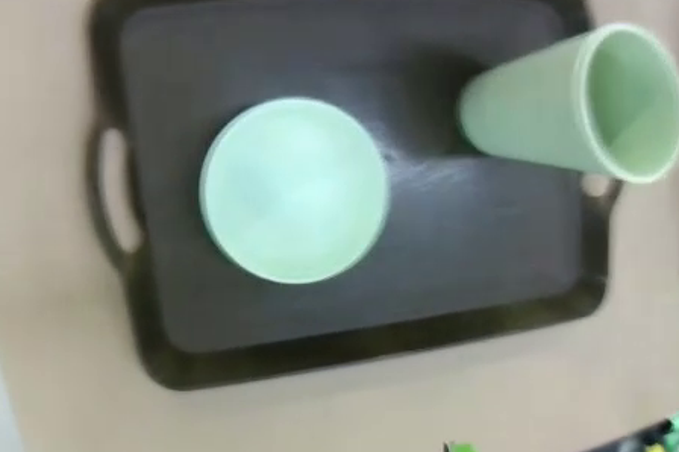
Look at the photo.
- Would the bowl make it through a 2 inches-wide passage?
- no
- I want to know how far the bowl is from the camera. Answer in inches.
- approx. 14.2 inches
